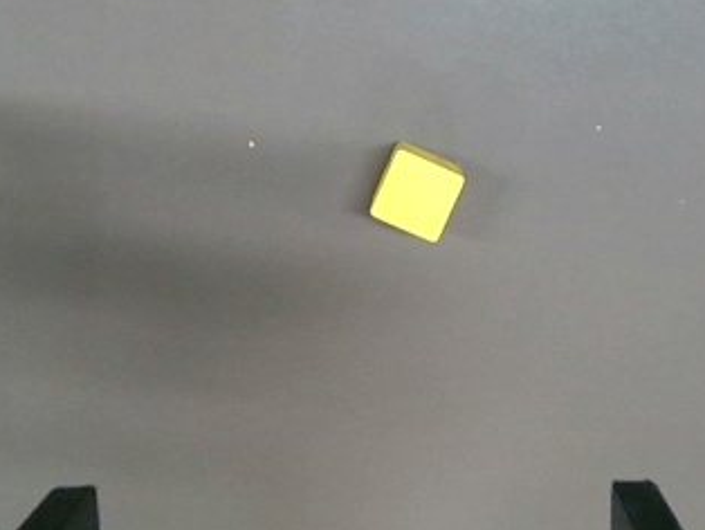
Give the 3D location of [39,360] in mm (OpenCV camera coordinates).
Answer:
(-233, 70, 676)

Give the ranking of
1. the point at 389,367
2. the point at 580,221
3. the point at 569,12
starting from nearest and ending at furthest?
the point at 569,12 < the point at 580,221 < the point at 389,367

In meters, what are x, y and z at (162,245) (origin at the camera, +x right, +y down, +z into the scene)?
(-0.137, -0.015, 0.644)

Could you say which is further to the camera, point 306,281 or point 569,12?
point 306,281

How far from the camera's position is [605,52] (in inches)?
22.87

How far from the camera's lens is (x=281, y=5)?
590 millimetres

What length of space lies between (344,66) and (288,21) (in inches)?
1.94

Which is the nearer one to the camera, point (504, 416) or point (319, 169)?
point (319, 169)

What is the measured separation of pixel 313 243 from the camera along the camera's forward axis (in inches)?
25.00

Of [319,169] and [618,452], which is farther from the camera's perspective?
[618,452]

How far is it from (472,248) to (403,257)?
5.1 cm

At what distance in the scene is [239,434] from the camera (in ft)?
2.233

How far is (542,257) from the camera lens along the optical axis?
62.4cm

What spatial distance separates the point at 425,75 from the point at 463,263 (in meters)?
0.139

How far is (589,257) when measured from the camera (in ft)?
2.039

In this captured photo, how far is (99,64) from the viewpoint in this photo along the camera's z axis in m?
0.611

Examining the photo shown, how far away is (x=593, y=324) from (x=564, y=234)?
7.2cm

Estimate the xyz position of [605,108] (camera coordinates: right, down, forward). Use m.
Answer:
(0.177, -0.109, 0.591)

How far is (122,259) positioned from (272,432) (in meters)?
0.172

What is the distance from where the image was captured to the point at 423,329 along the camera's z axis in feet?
2.120

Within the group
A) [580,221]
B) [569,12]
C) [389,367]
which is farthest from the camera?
[389,367]

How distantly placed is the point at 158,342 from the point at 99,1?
250 mm

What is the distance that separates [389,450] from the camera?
26.56 inches
